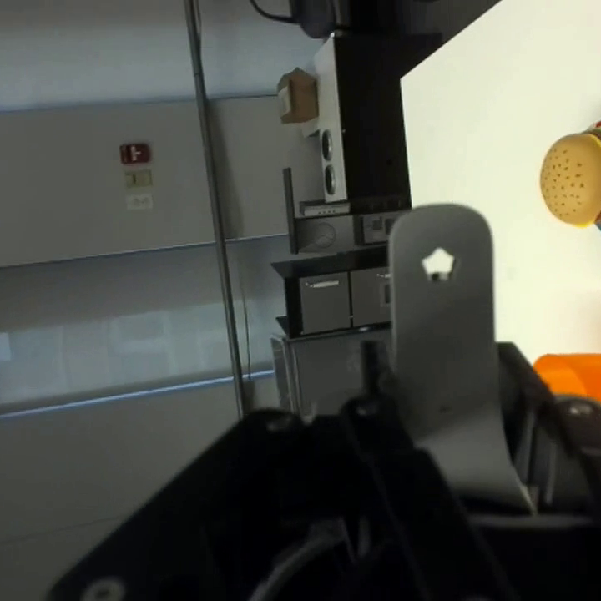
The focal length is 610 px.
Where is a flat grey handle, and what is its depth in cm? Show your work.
Pixel: (444, 334)
Endpoints: (424, 206), (471, 497)
Size in pixels = √((471 − 424)² + (497 − 206)²) = 295 px
True size ≈ 6.8 cm
Distance from the camera = focal length × true size ÷ size in pixels = 610 × 6.8 ÷ 295 = 14.1 cm
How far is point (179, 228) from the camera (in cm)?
311.9
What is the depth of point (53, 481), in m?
3.182
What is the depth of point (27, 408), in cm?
315.6
